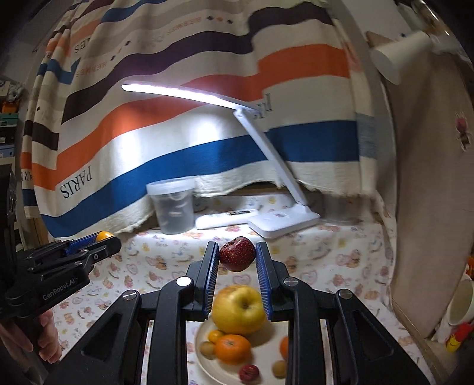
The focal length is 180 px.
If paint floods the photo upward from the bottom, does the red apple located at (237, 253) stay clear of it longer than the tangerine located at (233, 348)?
yes

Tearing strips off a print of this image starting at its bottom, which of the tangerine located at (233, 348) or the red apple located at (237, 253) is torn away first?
the tangerine

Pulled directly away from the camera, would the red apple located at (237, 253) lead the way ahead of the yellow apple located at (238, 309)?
no

